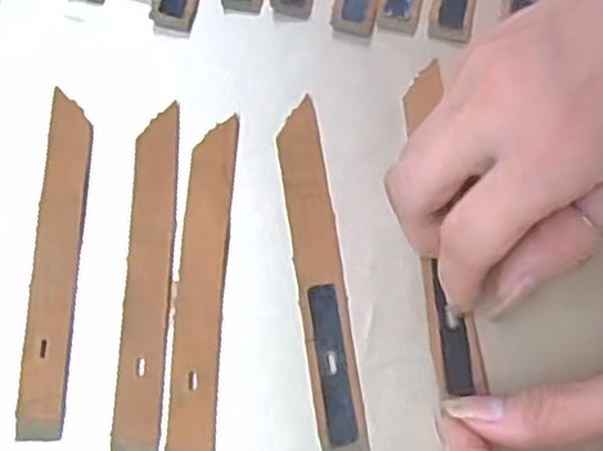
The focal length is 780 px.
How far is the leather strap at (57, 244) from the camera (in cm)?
28.4
